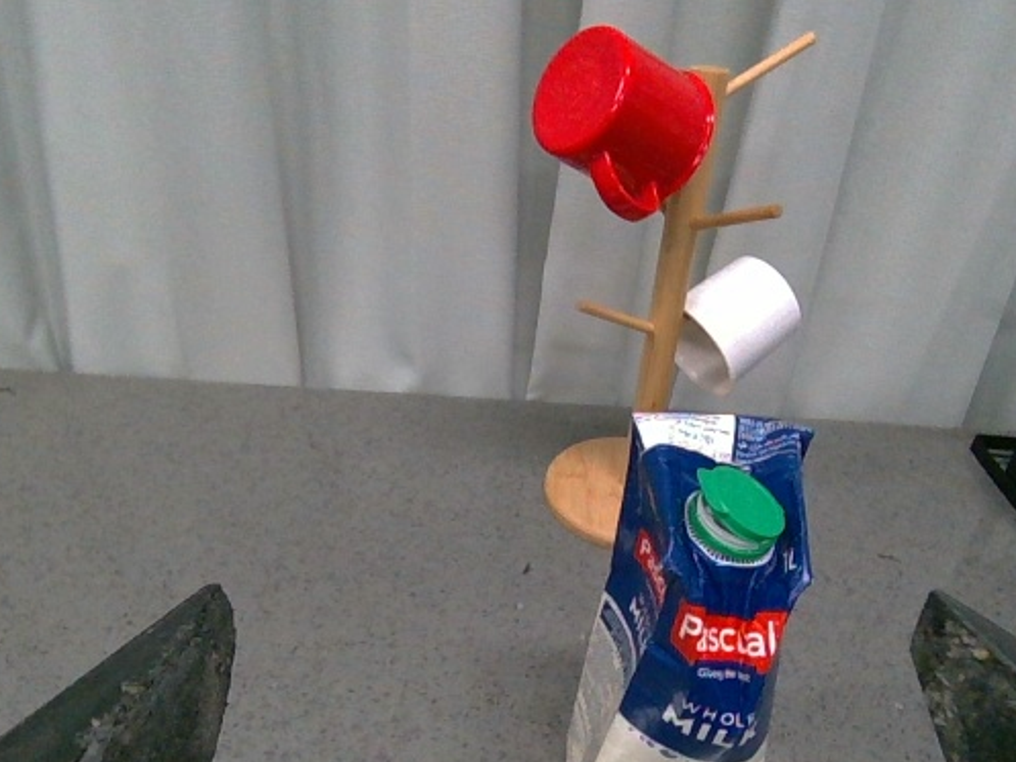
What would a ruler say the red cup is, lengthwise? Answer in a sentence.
My estimate is 9.3 centimetres.

